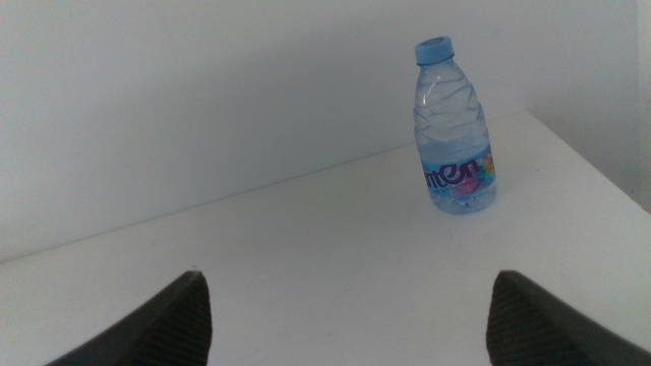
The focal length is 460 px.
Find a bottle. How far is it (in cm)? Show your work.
Pixel: (453, 142)
Edge pixels: (428, 40), (470, 211)
Size in pixels = sqrt((470 - 428)^2 + (211 - 40)^2) = 176 px
Physical size ≈ 16.2 cm
Depth = focal length * physical size / size in pixels = 460 * 16.2 / 176 = 42.3 cm
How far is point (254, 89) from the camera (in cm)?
60.1
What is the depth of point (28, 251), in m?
0.743
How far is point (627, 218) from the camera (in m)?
0.369
